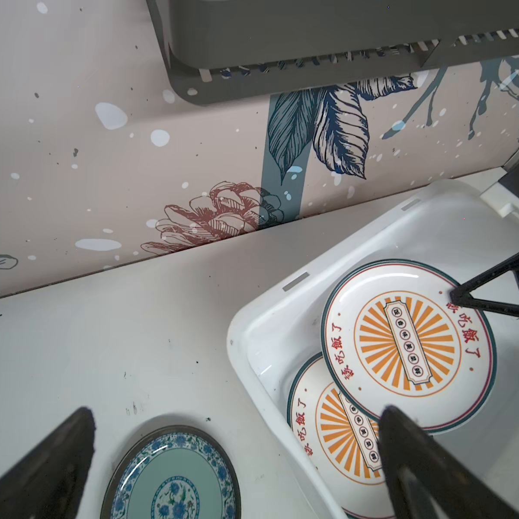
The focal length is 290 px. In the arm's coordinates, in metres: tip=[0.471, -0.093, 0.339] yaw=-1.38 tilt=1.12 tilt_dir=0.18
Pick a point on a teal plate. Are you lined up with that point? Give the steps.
Teal plate: pixel (174, 478)
Going straight down, the gripper lands at: (225, 474)
Gap right in the picture ≈ -0.059 m
Gap up in the picture ≈ -0.003 m
Picture right, in the arm's axes = (cos(yaw), sin(yaw)) = (cos(-1.38), sin(-1.38)) = (0.190, -0.982)
Picture up, in the arm's axes = (-sin(yaw), cos(yaw)) = (0.982, 0.190)
Move = gap right × picture right + gap up × picture up = -0.059 × (0.190, -0.982) + (-0.003) × (0.982, 0.190) = (-0.014, 0.057) m
Target = tip + move = (0.471, -0.093) + (-0.014, 0.057) = (0.457, -0.036) m
Distance to move = √((-0.014)² + 0.057²) = 0.059 m
Lined up (within 0.02 m)? 0.059 ≥ 0.02, so no
